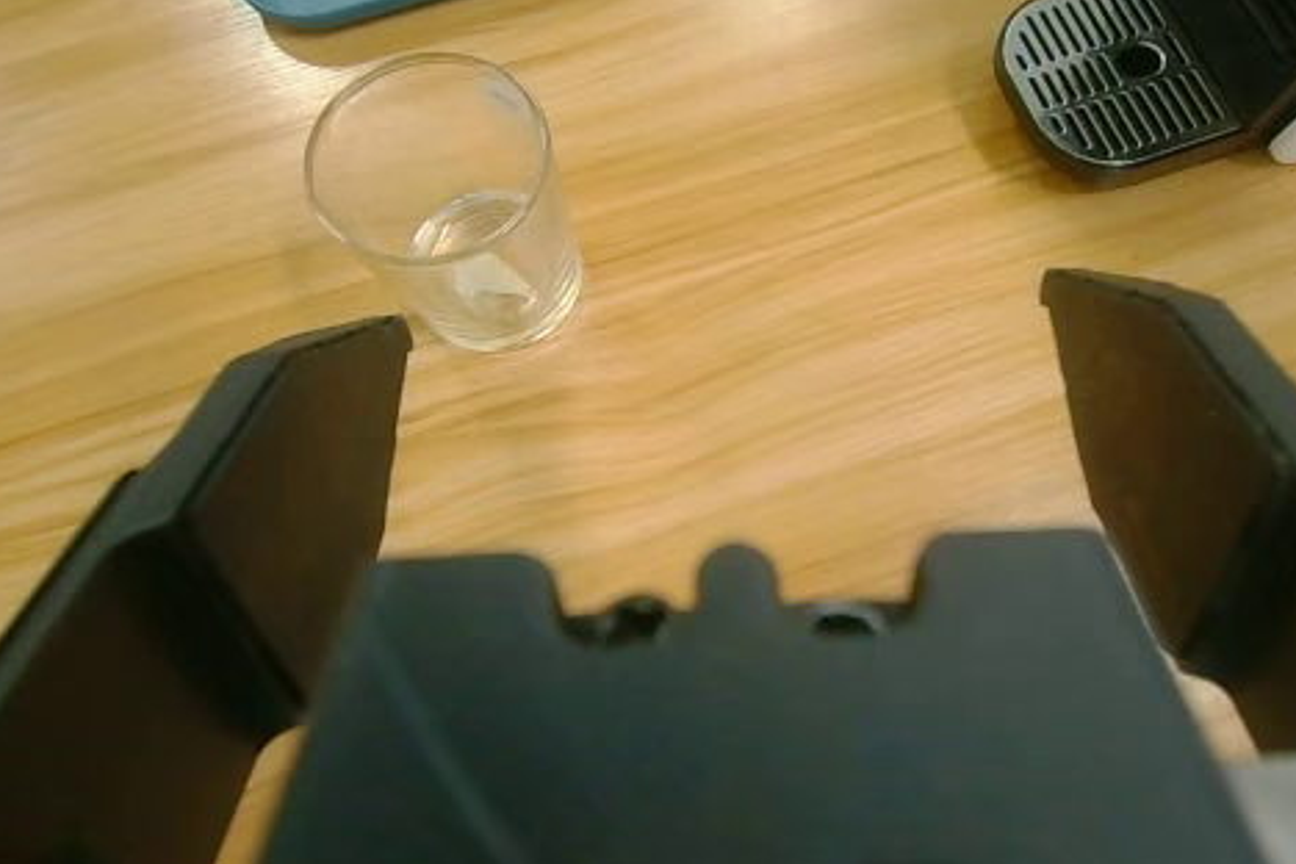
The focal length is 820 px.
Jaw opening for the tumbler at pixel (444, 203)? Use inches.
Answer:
It measures about 2.8in.
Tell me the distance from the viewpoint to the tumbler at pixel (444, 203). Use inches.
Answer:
Close to 12.4in.
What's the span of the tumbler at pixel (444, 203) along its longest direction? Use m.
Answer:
0.102m end to end.
